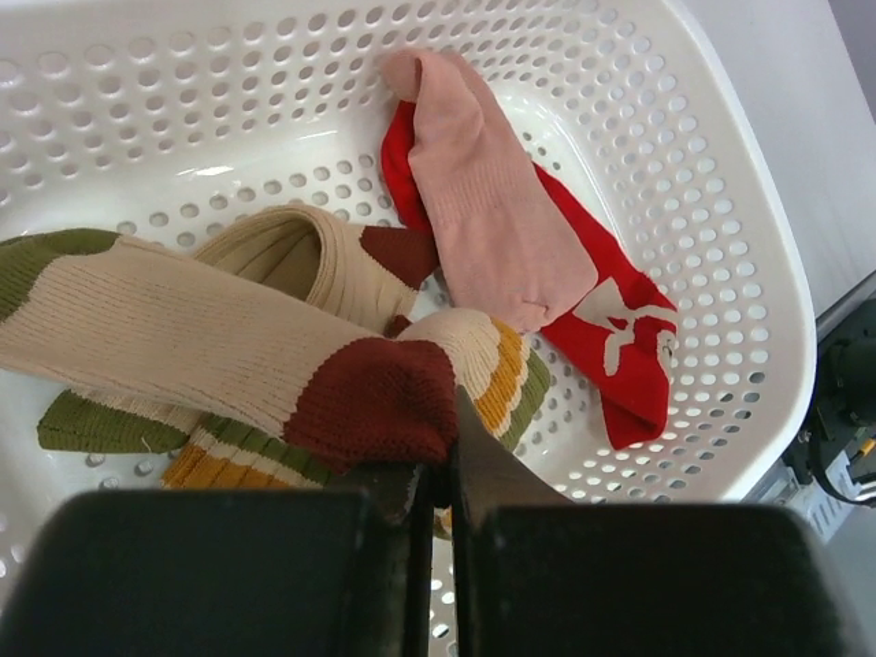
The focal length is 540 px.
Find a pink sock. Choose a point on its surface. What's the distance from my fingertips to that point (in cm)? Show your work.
Where the fingertips would meet: pixel (439, 397), depth ~ 14.9 cm
Pink sock: pixel (515, 263), depth ~ 24.6 cm
Ahead = object depth - fingertip depth = 24.6 - 14.9 = 9.7 cm
Right of the fingertips ~ 3.4 cm
Down from the fingertips ~ -4.9 cm
Distance = sqrt(ahead**2 + right**2 + down**2) = sqrt(9.7**2 + 3.4**2 + (-4.9)**2) = 11.4 cm
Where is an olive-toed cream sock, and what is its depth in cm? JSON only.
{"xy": [363, 274], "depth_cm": 21.4}
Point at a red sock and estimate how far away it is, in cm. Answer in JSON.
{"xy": [619, 334], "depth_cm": 27.9}
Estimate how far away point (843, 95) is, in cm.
50.9
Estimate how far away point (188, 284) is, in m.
0.143
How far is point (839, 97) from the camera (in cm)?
50.5
